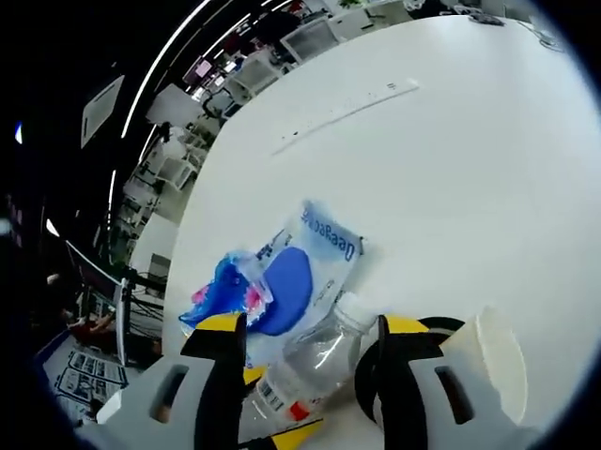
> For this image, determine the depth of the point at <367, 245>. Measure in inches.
7.1
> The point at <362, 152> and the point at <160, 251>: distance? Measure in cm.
199.5
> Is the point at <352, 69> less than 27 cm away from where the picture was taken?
no
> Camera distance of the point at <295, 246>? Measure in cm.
21.9
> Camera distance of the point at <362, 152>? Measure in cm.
23.2
